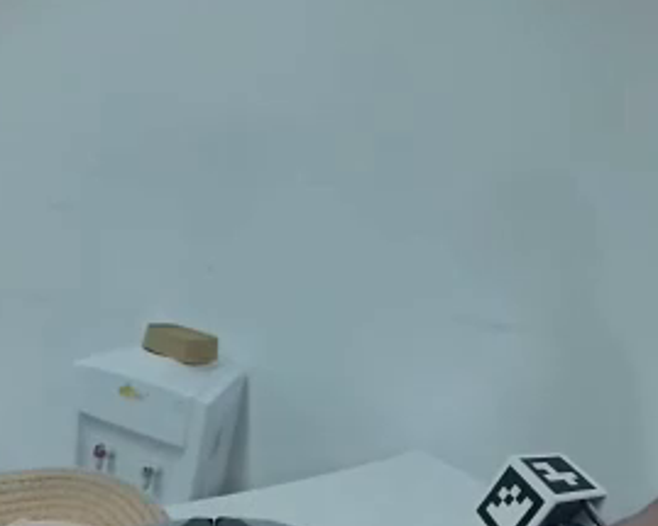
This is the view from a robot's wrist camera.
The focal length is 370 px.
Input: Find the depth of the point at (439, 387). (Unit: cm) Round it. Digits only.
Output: 84
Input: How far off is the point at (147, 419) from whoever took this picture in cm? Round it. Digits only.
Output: 57
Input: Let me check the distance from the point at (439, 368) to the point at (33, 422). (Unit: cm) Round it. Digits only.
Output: 122
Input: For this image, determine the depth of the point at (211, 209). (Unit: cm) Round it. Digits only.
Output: 89
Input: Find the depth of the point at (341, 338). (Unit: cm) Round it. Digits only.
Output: 86
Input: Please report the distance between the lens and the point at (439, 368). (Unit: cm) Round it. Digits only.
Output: 84
